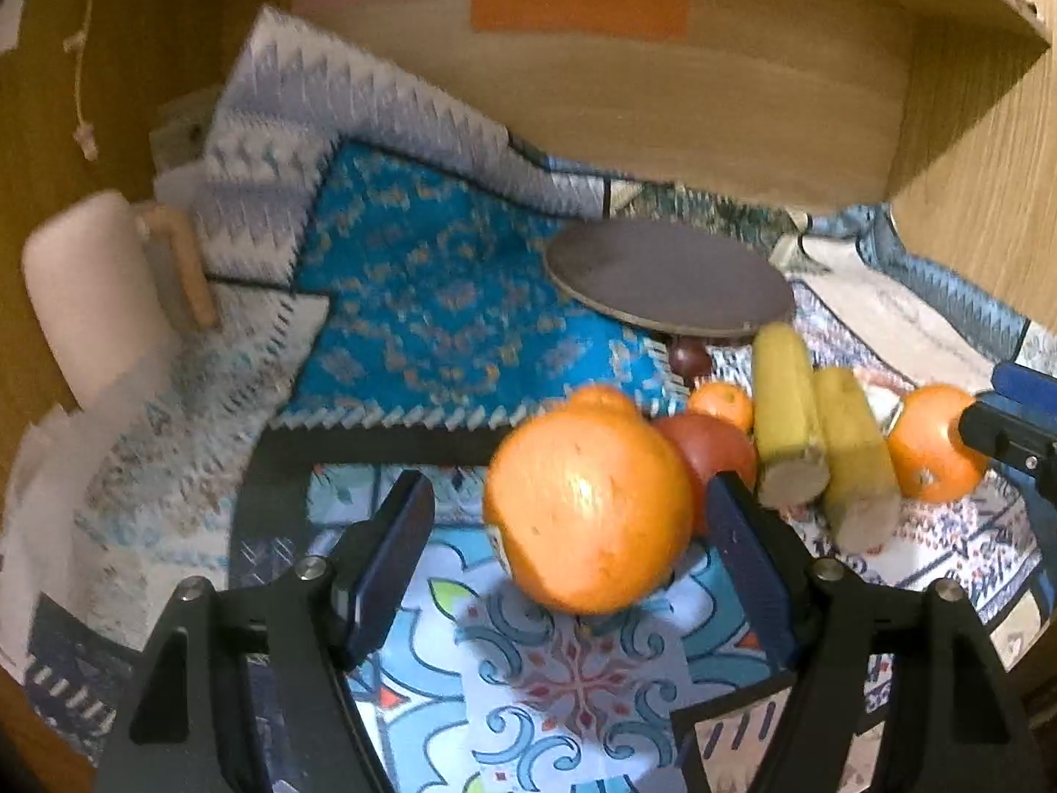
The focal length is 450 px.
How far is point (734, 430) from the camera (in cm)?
15.9
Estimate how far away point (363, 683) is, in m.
0.109
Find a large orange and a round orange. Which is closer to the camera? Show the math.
Large orange: at (588, 497), depth ≈ 11.2 cm
Round orange: at (718, 397), depth ≈ 20.3 cm
Compare the depths: 11.2 < 20.3
Closer to the camera: large orange
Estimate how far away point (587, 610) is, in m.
0.112
